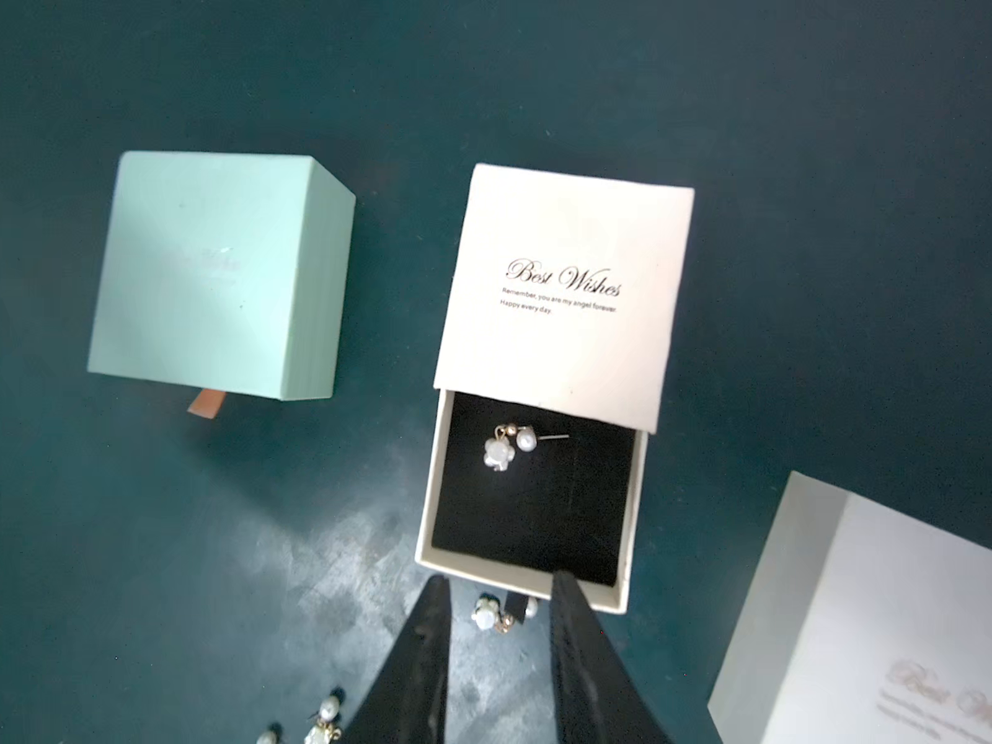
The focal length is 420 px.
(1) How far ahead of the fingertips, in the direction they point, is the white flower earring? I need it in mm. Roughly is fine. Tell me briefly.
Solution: Approximately 70 millimetres.
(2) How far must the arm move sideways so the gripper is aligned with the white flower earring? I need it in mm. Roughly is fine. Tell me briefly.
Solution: 5 millimetres to the right, more or less.
